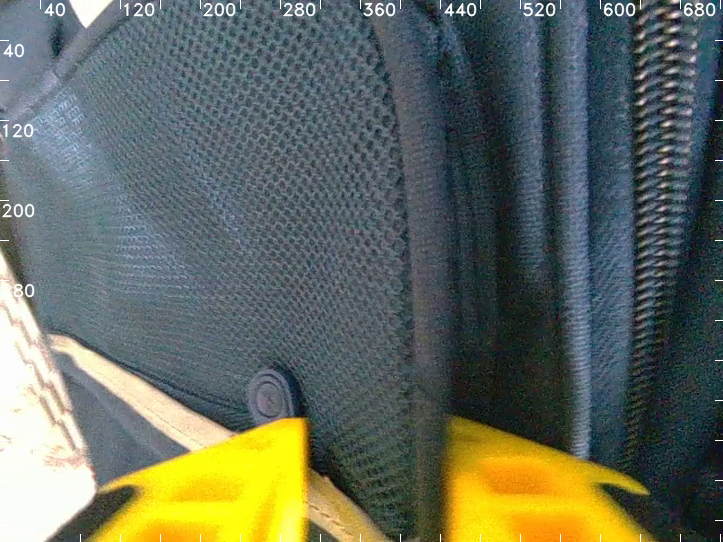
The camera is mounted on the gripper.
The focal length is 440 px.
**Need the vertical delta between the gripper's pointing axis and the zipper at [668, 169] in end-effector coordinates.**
up: 2.2 inches

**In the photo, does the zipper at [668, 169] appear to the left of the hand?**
nope

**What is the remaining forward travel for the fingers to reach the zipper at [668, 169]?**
0.3 inches

